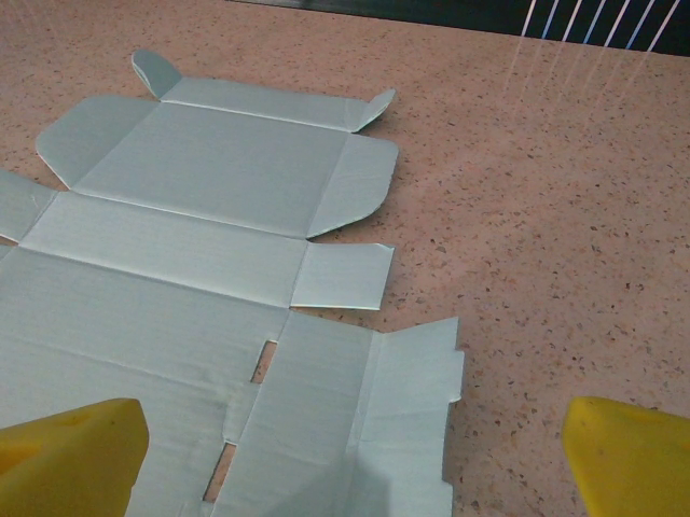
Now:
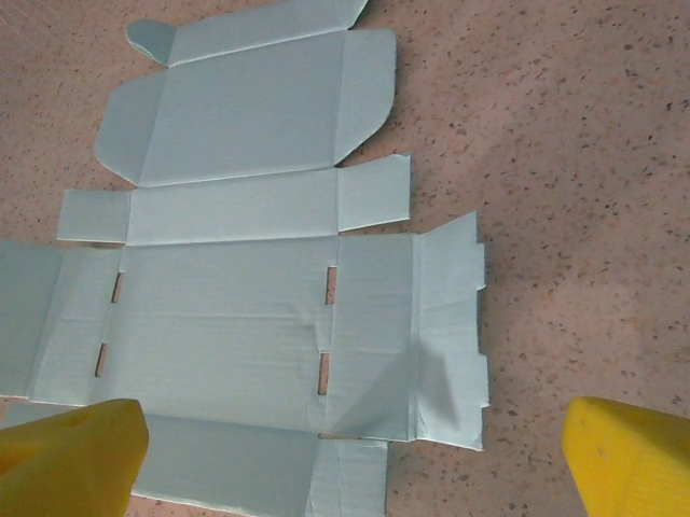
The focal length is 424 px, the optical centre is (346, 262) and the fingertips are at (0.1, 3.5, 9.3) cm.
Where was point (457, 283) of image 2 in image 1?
[423, 391]
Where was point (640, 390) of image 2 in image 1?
out of view
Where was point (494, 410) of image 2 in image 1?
out of view
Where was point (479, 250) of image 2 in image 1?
[457, 357]
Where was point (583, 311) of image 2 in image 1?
[546, 465]
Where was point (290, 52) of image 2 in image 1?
[291, 130]
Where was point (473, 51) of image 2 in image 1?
[462, 187]
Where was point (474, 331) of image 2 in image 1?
[440, 451]
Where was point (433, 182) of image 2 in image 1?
[405, 286]
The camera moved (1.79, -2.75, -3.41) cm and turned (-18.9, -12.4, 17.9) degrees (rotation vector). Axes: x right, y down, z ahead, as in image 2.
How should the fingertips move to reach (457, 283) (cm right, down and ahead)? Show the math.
Match in image 1: (423, 391)
Lens distortion: small
Without the rotation = (423, 391) rotated by (18.9, 12.4, -17.9) degrees = (534, 208)
Disparity in x = 534 - 457 = 77 px
Pixels from centre = 534 - 346 = 188 px
Depth = (focal length * move right - pixels from centre * move ahead) / disparity = (424 * 1.79 - 188 * (-3.41)) / 77 = (758.96 - (-641.08)) / 77 = 1400.04 / 77 = 18.2 cm
Right of the camera = (x - centre x) * depth / focal length = (457 - 346) * 18.2 / 424 = 4.8 cm
Down from the camera = (y - centre y) * depth / focal length = (283 - 262) * 18.2 / 424 = 0.9 cm
Offset = (right, down, depth) - fingertips = (4.8, 0.9, 18.2) - (0.1, 3.5, 9.3) = (4.7, -2.6, 8.9) cm
Between the fingers? no
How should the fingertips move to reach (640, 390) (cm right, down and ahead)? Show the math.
Match in image 1: out of view, so can't triangulate
Estimated depth: about 16.8 cm
Right of the camera: about 11.8 cm
Down from the camera: about 5.1 cm
Offset = (right, down, depth) - fingertips = (11.8, 5.1, 16.8) - (0.1, 3.5, 9.3) = (11.7, 1.6, 7.5) cm
Between the fingers? no
